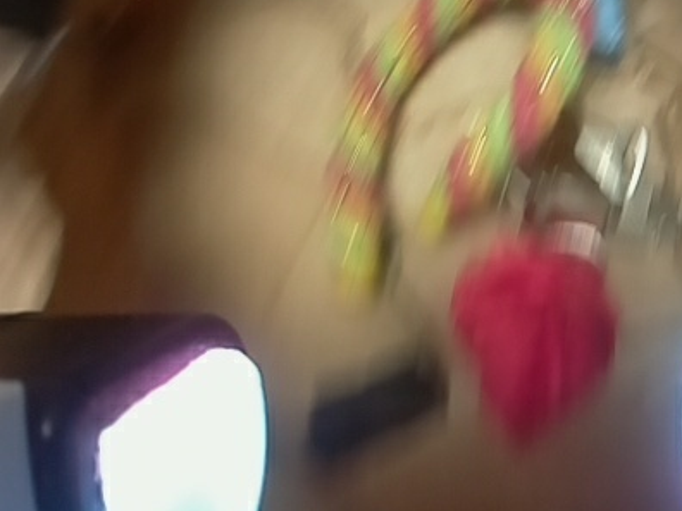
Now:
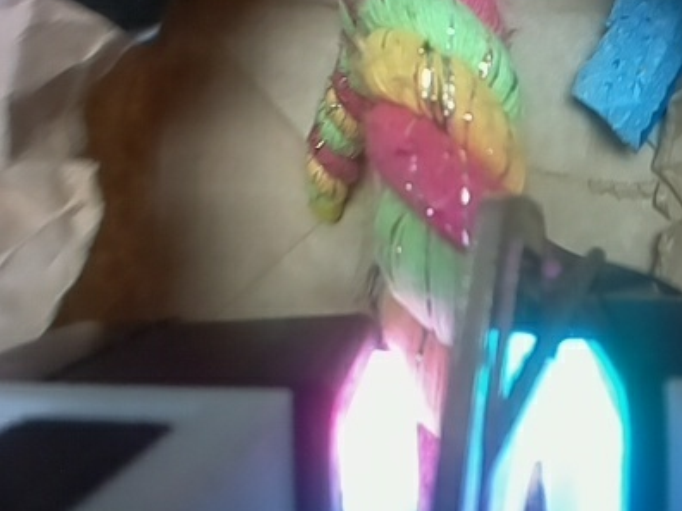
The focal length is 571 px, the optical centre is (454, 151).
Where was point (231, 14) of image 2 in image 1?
[174, 41]
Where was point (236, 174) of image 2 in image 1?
[226, 190]
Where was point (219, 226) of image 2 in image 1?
[226, 246]
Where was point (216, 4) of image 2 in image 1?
[158, 37]
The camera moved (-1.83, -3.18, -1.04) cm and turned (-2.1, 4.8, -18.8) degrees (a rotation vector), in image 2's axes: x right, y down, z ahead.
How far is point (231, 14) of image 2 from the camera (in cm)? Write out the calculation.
Match in image 1: (174, 41)
Lens distortion: small
With the camera's turn undone = (174, 41) rotated by (2.1, -4.8, 18.8) degrees = (167, -83)
Disparity in y = -83 − 14 = -97 px
Pixels from centre = -83 − 151 = -234 px
Depth = (focal length × move down − pixels from centre × move ahead) ÷ disparity = (571 × (-3.18) − (-234) × (-1.04)) ÷ (-97) = (-1815.78 − 243.36) ÷ (-97) = -2059.14 ÷ (-97) = 21.2 cm
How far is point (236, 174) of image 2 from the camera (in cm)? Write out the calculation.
Match in image 1: (226, 190)
Lens distortion: small
With the camera's turn undone = (226, 190) rotated by (2.1, -4.8, 18.8) degrees = (172, 84)
Disparity in y = 84 − 174 = -90 px
Pixels from centre = 84 − 151 = -67 px
Depth = (focal length × move down − pixels from centre × move ahead) ÷ disparity = (571 × (-3.18) − (-67) × (-1.04)) ÷ (-90) = (-1815.78 − 69.68) ÷ (-90) = -1885.46 ÷ (-90) = 20.9 cm
